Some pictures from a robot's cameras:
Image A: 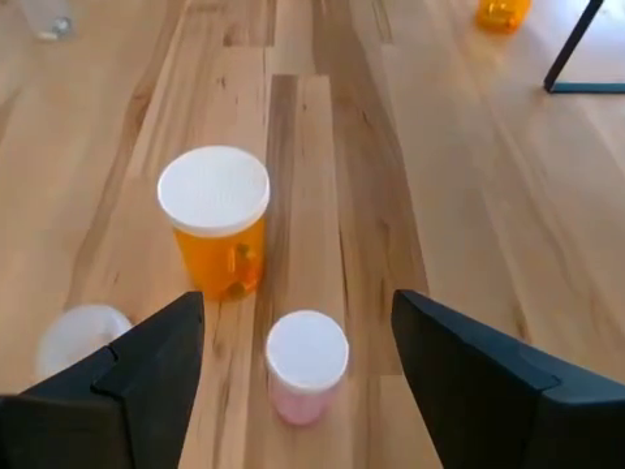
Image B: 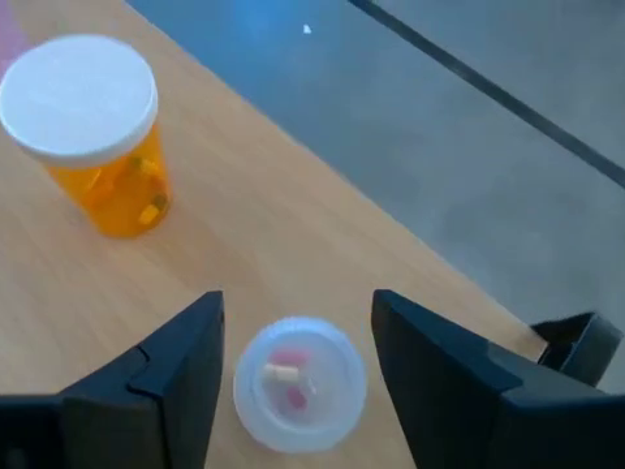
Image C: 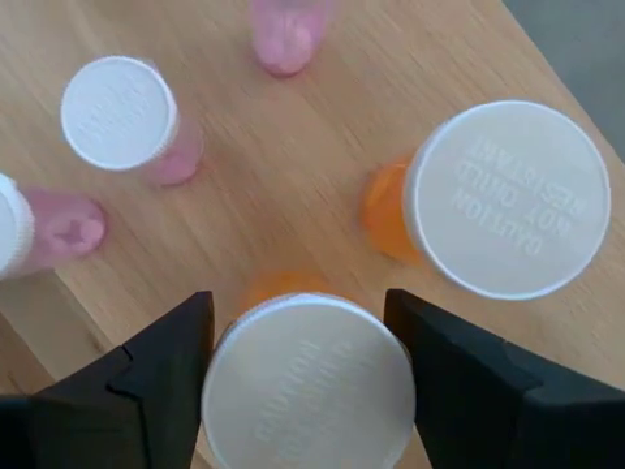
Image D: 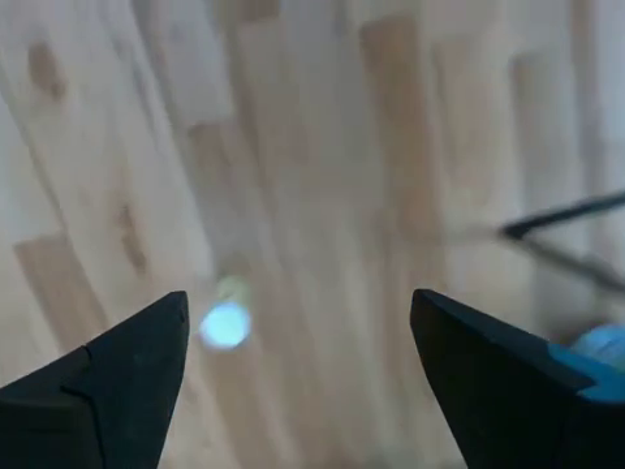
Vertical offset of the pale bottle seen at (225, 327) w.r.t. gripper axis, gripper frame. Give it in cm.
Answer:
8 cm down
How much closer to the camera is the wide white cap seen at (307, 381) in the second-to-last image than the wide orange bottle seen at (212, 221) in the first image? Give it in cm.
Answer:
8 cm
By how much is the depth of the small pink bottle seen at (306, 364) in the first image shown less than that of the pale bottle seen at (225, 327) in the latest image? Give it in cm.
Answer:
12 cm
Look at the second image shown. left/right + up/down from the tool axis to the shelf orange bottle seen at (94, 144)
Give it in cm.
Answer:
6 cm to the left, 4 cm up
